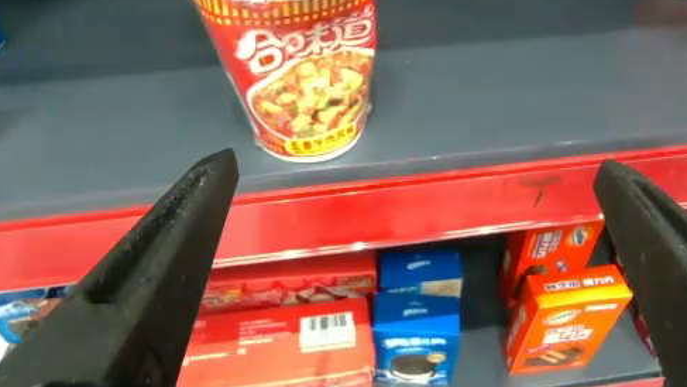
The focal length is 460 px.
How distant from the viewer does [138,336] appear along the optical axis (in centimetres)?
7.9

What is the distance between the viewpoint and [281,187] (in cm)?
30.0

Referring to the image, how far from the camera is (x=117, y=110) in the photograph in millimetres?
359

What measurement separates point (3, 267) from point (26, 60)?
211mm

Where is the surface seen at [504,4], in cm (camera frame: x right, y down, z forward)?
(14.7, -17.1, 40.8)

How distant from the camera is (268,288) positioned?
1.804 feet

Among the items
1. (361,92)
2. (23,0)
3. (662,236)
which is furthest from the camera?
(23,0)

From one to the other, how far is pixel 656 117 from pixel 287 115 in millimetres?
244

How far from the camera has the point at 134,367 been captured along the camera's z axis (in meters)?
0.077

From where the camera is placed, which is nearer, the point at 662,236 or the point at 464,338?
the point at 662,236

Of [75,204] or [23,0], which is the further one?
[23,0]

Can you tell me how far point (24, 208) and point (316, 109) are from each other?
189 mm

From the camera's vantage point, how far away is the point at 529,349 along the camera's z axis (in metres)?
0.557

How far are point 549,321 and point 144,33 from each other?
1.699 feet

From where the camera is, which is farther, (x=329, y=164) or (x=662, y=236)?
(x=329, y=164)

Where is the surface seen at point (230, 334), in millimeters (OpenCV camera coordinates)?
(-129, 163, 544)

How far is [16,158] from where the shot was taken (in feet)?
1.083

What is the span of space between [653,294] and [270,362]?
48.3 centimetres

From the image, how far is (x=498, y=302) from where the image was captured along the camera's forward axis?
665 mm

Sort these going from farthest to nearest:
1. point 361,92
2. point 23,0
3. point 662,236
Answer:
1. point 23,0
2. point 361,92
3. point 662,236

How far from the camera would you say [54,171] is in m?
0.319

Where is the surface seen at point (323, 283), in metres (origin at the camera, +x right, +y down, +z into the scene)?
(-0.021, 0.105, 0.547)

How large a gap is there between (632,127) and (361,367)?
1.190 ft
